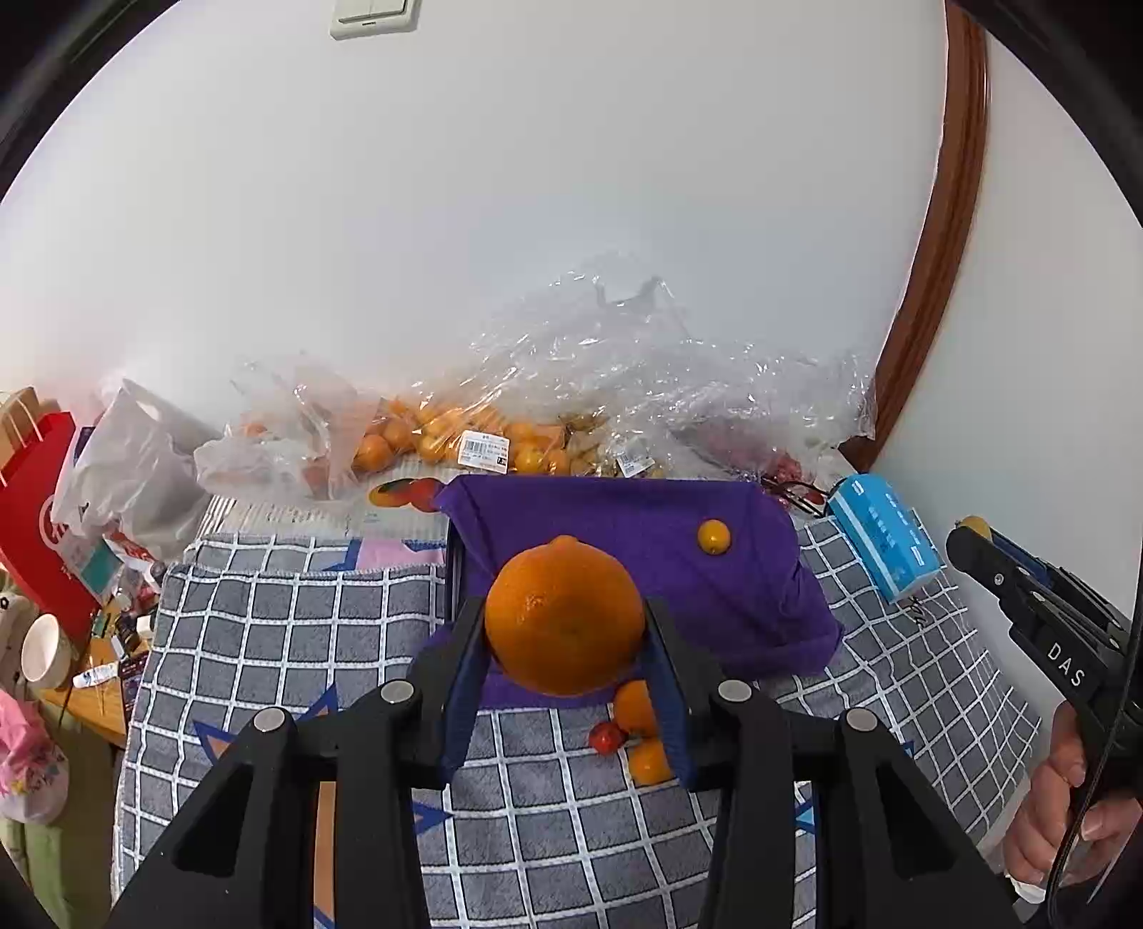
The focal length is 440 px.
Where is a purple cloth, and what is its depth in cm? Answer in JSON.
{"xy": [751, 604], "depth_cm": 37.6}
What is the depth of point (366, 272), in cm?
39.7
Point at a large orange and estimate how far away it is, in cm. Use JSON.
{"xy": [565, 620], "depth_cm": 9.4}
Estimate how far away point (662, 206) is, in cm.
40.1
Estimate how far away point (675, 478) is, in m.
0.48
